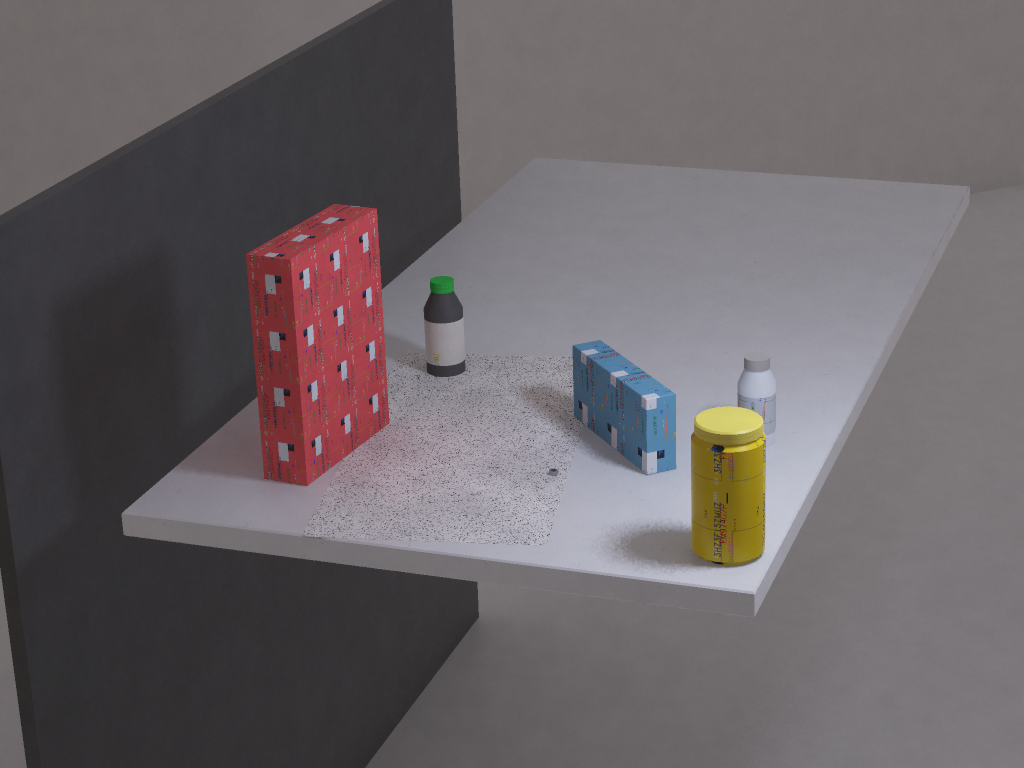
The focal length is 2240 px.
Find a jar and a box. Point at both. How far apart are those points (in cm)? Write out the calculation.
Jar: pixel (728, 485), depth ≈ 225.6 cm
Box: pixel (318, 342), depth ≈ 248.9 cm
Offset in the image plane ≈ 45.9 cm
Depth offset = 248.9 - 225.6 = 23.3 cm
Distance = sqrt(offset in the image plane^2 + depth offset^2) = sqrt(45.9^2 + 23.3^2) = 51.5 cm
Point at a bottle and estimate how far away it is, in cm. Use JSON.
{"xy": [759, 391], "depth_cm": 254.2}
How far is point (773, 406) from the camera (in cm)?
255.8
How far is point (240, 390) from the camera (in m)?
3.043
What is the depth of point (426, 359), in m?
2.815
